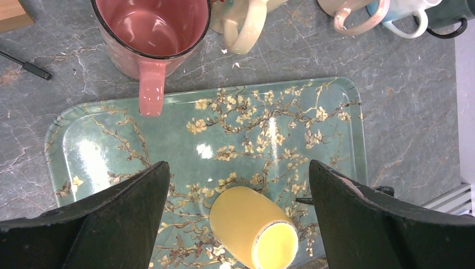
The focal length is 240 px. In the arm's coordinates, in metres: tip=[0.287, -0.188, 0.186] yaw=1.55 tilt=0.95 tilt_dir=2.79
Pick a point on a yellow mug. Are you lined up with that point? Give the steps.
Yellow mug: pixel (252, 228)
Spot straight below the gripper: (182, 150)
Gap right in the image: about 0.053 m
Gap up in the image: about -0.077 m
Image right, in the arm's axes = (cos(yaw), sin(yaw)) = (cos(1.55), sin(1.55)) = (0.021, 1.000)
Image up, in the arm's axes = (-sin(yaw), cos(yaw)) = (-1.000, 0.021)
Move = gap right * image right + gap up * image up = 0.053 * (0.021, 1.000) + (-0.077) * (-1.000, 0.021) = (0.078, 0.051) m
New position = tip + move = (0.287, -0.188) + (0.078, 0.051) = (0.365, -0.137) m
Length of the move = sqrt(0.078^2 + 0.051^2) = 0.093 m
Lined up (within 0.02 m)? 0.093 >= 0.02, so no
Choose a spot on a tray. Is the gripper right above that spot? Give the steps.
Tray: pixel (236, 135)
Spot straight below the gripper: (182, 150)
Gap right in the image: about 0.075 m
Gap up in the image: about 0.017 m
Image right, in the arm's axes = (cos(yaw), sin(yaw)) = (cos(1.55), sin(1.55)) = (0.021, 1.000)
Image up, in the arm's axes = (-sin(yaw), cos(yaw)) = (-1.000, 0.021)
Move = gap right * image right + gap up * image up = 0.075 * (0.021, 1.000) + 0.017 * (-1.000, 0.021) = (-0.015, 0.075) m
New position = tip + move = (0.287, -0.188) + (-0.015, 0.075) = (0.272, -0.113) m
Length of the move = sqrt((-0.015)^2 + 0.075^2) = 0.076 m
Lined up (within 0.02 m)? 0.076 >= 0.02, so no
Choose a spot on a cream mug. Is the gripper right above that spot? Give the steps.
Cream mug: pixel (236, 14)
Spot straight below the gripper: (182, 150)
Gap right in the image: about 0.045 m
Gap up in the image: about 0.148 m
Image right, in the arm's axes = (cos(yaw), sin(yaw)) = (cos(1.55), sin(1.55)) = (0.021, 1.000)
Image up, in the arm's axes = (-sin(yaw), cos(yaw)) = (-1.000, 0.021)
Move = gap right * image right + gap up * image up = 0.045 * (0.021, 1.000) + 0.148 * (-1.000, 0.021) = (-0.147, 0.048) m
New position = tip + move = (0.287, -0.188) + (-0.147, 0.048) = (0.140, -0.140) m
Length of the move = sqrt((-0.147)^2 + 0.048^2) = 0.155 m
Lined up (within 0.02 m)? 0.155 >= 0.02, so no
